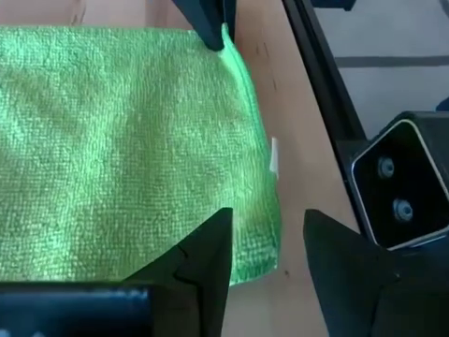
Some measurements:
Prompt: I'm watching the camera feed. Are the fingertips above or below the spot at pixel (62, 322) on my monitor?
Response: above

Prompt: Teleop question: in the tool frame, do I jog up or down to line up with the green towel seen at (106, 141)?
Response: up

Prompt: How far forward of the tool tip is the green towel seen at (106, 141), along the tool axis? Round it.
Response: 4 cm

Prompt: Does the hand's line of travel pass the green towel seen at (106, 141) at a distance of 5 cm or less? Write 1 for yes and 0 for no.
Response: 0

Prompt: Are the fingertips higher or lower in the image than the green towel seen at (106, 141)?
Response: lower

